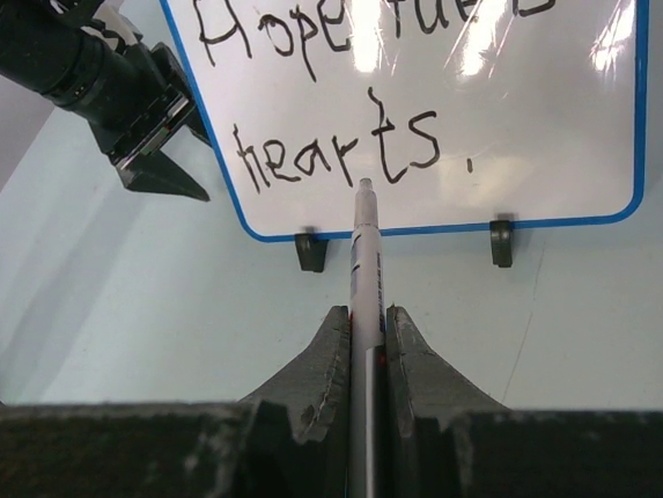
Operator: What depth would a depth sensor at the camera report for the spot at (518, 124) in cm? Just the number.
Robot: 30.1
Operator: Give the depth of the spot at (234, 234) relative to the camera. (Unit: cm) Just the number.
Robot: 47.3
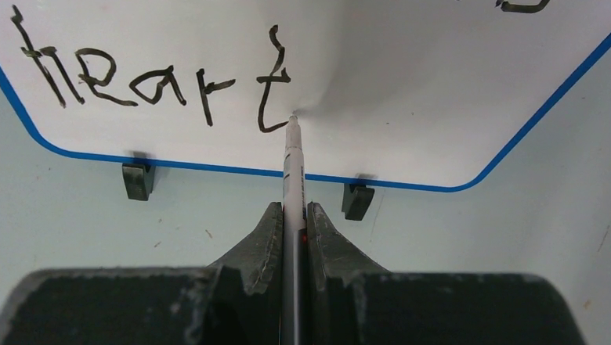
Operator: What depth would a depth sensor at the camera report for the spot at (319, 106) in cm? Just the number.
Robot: 18.9
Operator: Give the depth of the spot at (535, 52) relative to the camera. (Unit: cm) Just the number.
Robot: 16.6
